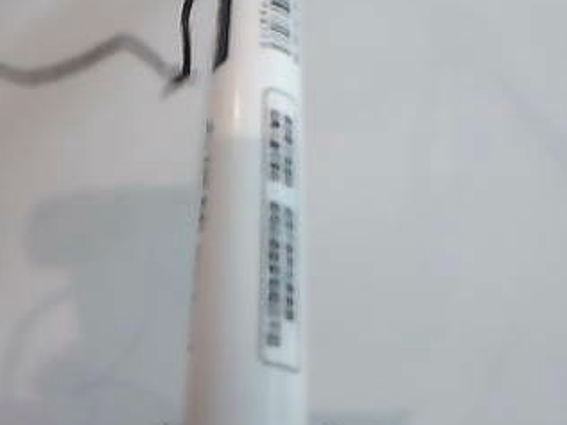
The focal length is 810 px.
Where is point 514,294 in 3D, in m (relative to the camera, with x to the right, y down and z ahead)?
(0.083, 0.030, 0.296)

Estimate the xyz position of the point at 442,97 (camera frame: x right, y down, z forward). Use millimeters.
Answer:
(48, -34, 240)

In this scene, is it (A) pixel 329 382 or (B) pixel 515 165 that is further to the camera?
(A) pixel 329 382

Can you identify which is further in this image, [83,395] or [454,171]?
[83,395]

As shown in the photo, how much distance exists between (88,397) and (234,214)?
12.27 inches

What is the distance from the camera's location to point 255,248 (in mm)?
109

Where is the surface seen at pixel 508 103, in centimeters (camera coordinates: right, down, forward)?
(6.7, -3.2, 23.7)

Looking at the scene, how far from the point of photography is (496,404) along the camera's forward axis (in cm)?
34.3

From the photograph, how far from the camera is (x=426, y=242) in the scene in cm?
28.5

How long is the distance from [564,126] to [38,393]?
0.282 m

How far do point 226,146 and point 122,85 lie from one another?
15.3 cm

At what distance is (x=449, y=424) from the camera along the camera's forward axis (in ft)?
1.181

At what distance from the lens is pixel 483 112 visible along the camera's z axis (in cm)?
24.1

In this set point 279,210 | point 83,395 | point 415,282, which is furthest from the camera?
point 83,395

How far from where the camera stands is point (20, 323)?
1.203 feet

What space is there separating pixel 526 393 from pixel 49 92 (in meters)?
0.218

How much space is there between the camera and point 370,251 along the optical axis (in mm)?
294

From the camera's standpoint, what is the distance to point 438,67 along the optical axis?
0.764 feet

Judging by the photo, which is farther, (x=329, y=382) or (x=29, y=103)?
(x=329, y=382)

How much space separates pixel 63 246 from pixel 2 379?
0.111 m

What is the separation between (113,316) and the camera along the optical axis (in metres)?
0.350

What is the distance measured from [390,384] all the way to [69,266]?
0.140 meters

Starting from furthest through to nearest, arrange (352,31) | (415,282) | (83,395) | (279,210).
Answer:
(83,395) → (415,282) → (352,31) → (279,210)
